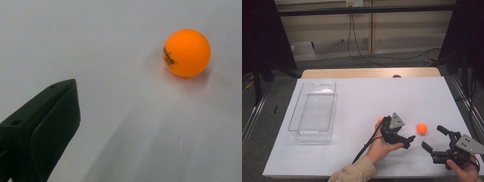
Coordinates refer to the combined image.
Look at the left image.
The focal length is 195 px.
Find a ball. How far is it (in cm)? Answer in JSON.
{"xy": [187, 52], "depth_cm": 14.9}
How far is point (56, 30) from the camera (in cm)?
21.0
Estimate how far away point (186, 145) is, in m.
0.133
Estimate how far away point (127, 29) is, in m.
0.222
